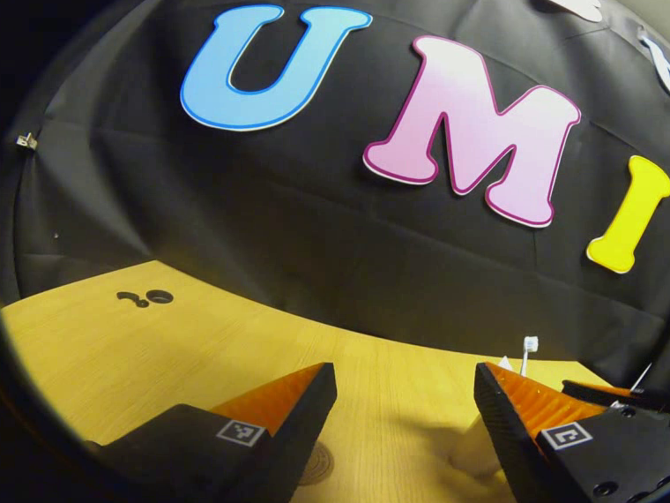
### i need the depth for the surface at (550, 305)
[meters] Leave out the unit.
0.441

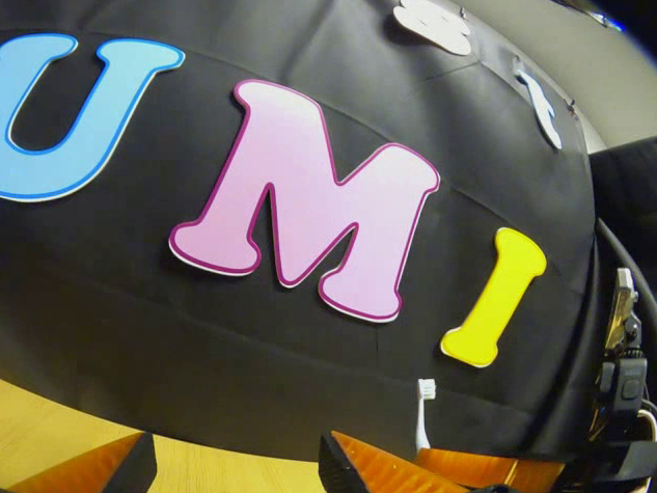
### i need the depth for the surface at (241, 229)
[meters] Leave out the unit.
0.403

